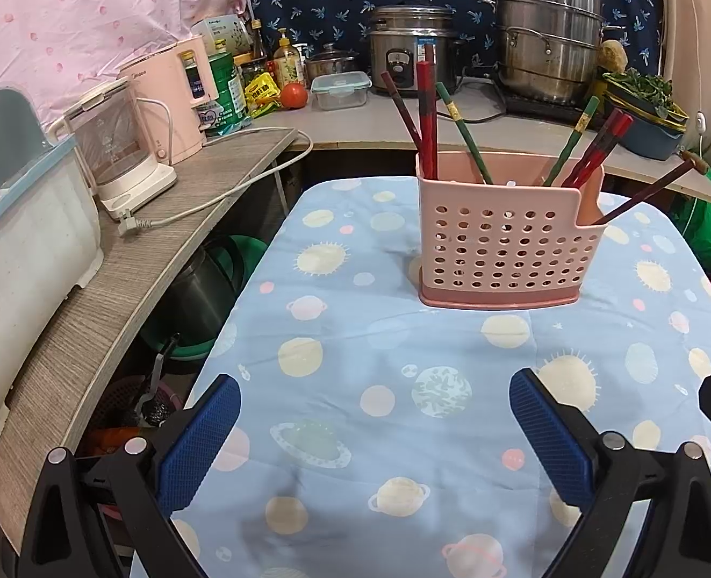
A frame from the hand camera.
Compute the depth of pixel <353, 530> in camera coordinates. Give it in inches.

7.9 in

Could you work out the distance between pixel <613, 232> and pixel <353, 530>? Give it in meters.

0.505 m

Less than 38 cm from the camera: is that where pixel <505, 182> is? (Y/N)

Y

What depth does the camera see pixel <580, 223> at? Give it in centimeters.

27.6 cm

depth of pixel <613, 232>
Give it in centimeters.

38.0 cm

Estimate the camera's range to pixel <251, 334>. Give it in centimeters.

34.5 cm

